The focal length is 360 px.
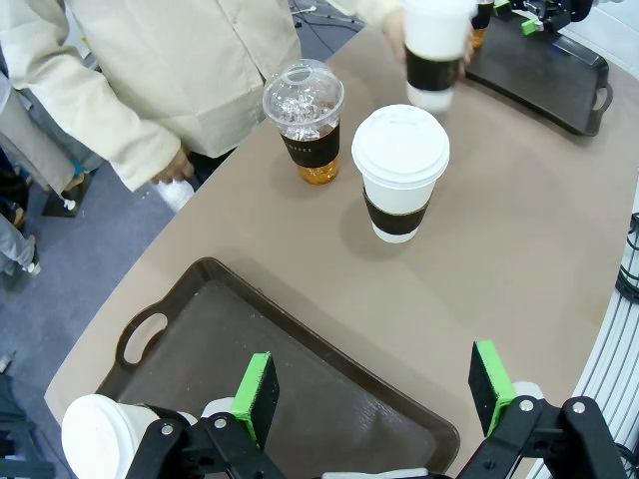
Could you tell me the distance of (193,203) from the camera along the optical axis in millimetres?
523

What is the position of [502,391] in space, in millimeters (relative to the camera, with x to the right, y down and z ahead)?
(56, 45, 94)

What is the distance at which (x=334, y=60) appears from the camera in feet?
1.99

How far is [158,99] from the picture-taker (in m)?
0.52

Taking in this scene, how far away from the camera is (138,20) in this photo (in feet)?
1.29

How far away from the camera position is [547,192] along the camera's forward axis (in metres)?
0.45

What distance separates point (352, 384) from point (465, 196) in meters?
0.29

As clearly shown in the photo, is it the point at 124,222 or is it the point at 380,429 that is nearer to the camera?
the point at 380,429

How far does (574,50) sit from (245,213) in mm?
740

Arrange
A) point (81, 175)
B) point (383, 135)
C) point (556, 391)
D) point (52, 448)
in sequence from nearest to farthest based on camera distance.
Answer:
point (383, 135)
point (556, 391)
point (52, 448)
point (81, 175)

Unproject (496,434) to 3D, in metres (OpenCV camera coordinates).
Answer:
(0.044, 0.047, 0.074)

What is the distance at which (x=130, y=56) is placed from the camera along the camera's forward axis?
44.0cm

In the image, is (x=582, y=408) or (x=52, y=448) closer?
(x=582, y=408)

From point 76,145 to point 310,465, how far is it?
2002mm

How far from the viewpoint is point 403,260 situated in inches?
17.37

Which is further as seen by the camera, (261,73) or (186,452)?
(261,73)

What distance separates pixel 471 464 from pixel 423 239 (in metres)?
0.40

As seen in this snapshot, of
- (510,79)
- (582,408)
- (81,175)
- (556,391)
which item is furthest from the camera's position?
(81,175)

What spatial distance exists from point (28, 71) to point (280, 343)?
1.744 feet

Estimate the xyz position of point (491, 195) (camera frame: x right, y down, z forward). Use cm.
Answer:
(23.8, -6.9, 45.8)

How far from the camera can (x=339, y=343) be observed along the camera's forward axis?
413 millimetres

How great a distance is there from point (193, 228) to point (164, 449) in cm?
45.6

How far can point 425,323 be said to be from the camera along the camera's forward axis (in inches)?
16.01
